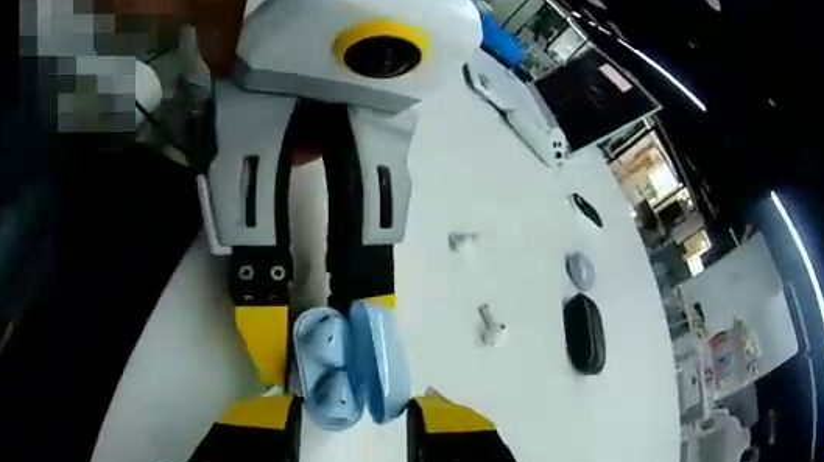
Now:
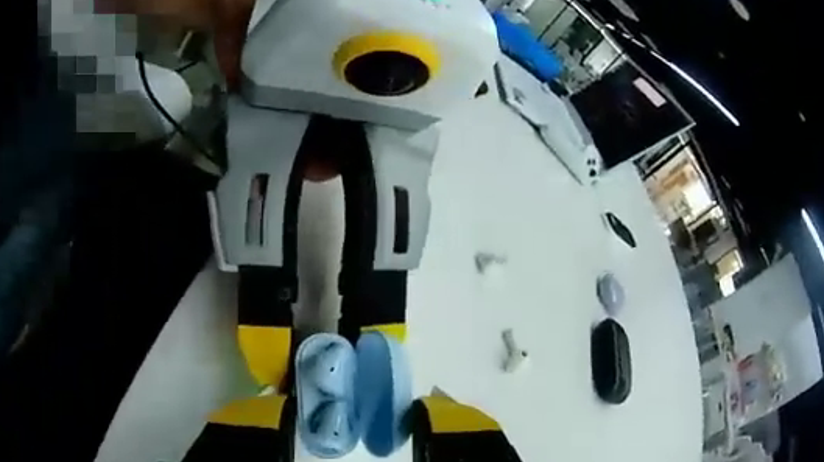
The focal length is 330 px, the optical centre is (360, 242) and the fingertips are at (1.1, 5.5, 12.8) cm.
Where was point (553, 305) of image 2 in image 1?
[527, 282]
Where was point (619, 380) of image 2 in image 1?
[593, 353]
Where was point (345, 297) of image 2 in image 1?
[332, 275]
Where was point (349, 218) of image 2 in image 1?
[333, 198]
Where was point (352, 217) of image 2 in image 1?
[338, 195]
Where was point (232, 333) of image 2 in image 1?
[228, 317]
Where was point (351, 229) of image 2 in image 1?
[336, 208]
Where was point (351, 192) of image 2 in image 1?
[335, 172]
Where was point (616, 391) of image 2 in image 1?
[591, 363]
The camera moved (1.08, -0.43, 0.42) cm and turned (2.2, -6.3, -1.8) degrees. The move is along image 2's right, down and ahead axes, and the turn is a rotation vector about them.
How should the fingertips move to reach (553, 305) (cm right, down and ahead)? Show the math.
Match in image 1: (527, 282)
Lens distortion: too large to triangulate
Estimated depth: about 25.7 cm
Right of the camera: about 17.5 cm
Down from the camera: about 5.7 cm
Offset = (right, down, depth) - fingertips = (17.5, 5.7, 25.7) - (1.1, 5.5, 12.8) = (16.4, 0.2, 12.9) cm
Between the fingers? no
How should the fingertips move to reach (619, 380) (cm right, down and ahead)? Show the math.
Match in image 1: (593, 353)
Lens distortion: too large to triangulate
Estimated depth: about 22.0 cm
Right of the camera: about 24.6 cm
Down from the camera: about 13.1 cm
Offset = (right, down, depth) - fingertips = (24.6, 13.1, 22.0) - (1.1, 5.5, 12.8) = (23.5, 7.6, 9.2) cm
Between the fingers? no
